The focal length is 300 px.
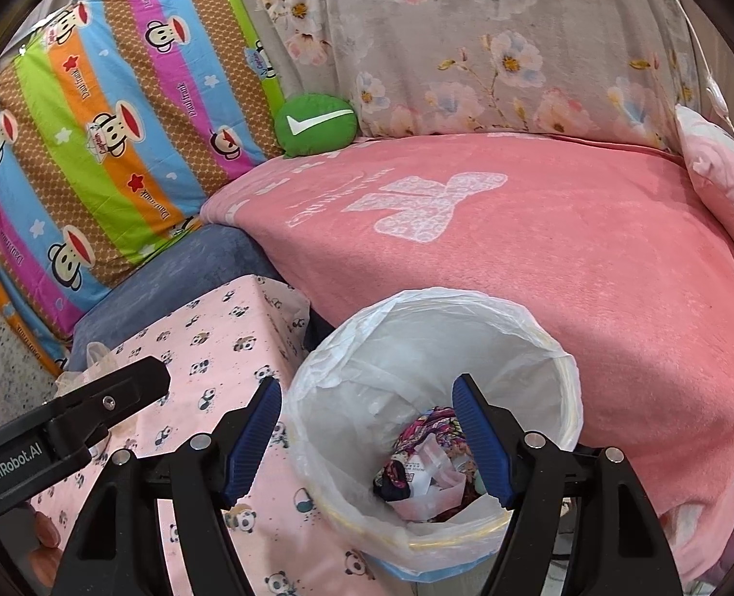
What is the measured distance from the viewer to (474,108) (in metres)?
0.750

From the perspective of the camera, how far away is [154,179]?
807 mm

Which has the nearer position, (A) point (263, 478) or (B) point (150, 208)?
(A) point (263, 478)

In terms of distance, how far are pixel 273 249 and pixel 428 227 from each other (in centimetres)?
40.6

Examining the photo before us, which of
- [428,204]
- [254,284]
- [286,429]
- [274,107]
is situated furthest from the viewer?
[274,107]

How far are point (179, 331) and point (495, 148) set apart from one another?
2.582 ft

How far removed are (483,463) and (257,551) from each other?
8.22 inches

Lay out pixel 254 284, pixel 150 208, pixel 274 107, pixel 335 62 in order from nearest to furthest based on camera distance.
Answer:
pixel 254 284 → pixel 150 208 → pixel 335 62 → pixel 274 107

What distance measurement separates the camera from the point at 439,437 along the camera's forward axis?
39.4cm

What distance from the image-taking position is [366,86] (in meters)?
0.916

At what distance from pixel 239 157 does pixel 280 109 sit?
29.6 cm

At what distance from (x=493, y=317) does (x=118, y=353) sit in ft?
2.196

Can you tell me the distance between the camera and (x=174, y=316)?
49.2 centimetres

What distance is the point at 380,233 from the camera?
407 mm

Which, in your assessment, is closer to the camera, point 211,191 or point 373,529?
point 373,529

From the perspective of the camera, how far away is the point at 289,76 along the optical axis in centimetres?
101.8

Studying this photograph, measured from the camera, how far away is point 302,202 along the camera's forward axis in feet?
2.000

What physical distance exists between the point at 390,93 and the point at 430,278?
0.909 meters

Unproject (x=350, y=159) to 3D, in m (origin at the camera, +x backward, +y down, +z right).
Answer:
(-0.846, -0.423, -0.049)

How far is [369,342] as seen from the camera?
1.041ft

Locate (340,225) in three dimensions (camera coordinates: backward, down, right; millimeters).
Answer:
(-463, -115, -42)

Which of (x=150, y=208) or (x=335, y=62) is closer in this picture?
(x=150, y=208)

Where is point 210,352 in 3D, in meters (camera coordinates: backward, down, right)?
(-0.375, 0.075, -0.219)
